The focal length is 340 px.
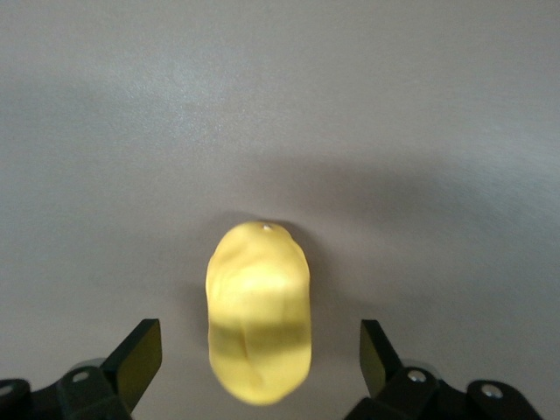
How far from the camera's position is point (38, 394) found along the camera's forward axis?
10.5 cm

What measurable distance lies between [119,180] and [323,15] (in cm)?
13.9

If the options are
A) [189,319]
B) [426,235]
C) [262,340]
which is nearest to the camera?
[262,340]

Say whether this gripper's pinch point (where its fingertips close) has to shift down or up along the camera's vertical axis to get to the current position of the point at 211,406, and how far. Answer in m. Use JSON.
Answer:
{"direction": "down", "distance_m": 0.060}

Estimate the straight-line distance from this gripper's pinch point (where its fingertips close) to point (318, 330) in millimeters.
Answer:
46

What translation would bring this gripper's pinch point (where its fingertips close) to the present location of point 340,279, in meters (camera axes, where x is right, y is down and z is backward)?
(0.043, -0.026, -0.024)

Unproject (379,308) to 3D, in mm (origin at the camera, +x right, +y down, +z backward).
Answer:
(54, 53, -189)

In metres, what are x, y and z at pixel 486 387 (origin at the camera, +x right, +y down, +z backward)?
(0.059, 0.050, -0.097)

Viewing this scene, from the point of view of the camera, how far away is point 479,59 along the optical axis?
0.523ft

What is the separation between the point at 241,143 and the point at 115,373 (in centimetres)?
11.8

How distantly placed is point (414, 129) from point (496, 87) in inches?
1.65

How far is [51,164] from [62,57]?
0.059 meters

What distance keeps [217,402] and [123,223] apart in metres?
0.125

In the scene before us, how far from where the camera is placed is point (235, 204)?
0.186m

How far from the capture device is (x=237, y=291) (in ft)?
0.509

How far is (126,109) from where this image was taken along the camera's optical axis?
0.597ft

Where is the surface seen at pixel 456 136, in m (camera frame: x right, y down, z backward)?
(0.086, -0.039, -0.167)

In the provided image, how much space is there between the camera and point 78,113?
0.607 ft

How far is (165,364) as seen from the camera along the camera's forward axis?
211mm

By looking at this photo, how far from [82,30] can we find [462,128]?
201mm

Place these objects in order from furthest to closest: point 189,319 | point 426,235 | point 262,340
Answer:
point 189,319 > point 426,235 > point 262,340

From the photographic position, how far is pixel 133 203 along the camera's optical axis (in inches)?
7.56

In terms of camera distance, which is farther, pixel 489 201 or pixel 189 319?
pixel 189 319

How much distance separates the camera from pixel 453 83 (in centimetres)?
16.3

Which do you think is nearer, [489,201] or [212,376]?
[489,201]

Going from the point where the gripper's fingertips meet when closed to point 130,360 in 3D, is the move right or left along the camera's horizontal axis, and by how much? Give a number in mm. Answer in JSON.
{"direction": "left", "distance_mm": 44}

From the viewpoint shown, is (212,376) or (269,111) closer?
(269,111)
